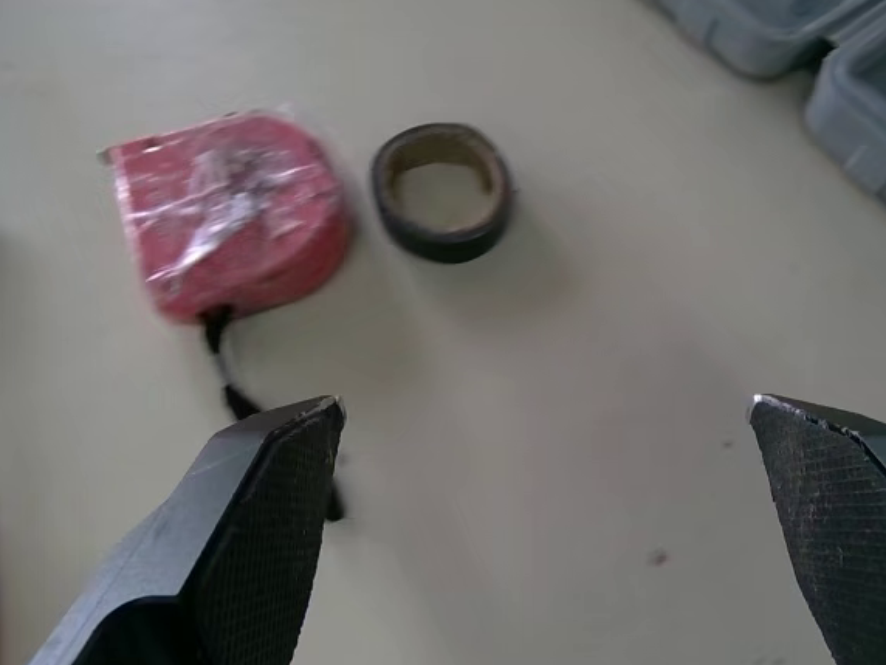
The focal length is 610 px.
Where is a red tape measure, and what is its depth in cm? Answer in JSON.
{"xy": [230, 206], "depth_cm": 16.1}
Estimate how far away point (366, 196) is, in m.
0.185
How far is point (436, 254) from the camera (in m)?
0.176
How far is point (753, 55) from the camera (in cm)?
19.9
